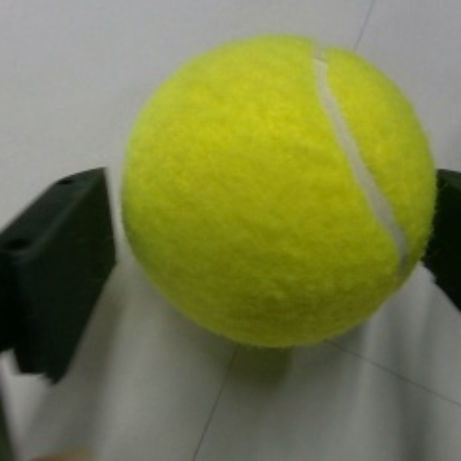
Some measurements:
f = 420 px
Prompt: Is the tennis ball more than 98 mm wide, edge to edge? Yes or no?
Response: No.

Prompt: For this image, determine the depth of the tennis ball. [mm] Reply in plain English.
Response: 64 mm, roughly.

